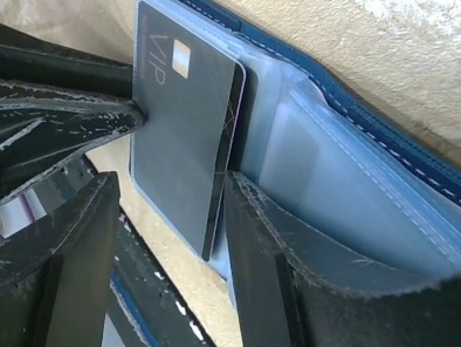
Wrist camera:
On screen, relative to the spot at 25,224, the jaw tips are higher.
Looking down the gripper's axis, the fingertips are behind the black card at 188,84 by 2.3 centimetres.
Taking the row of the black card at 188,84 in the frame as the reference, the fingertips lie below it.
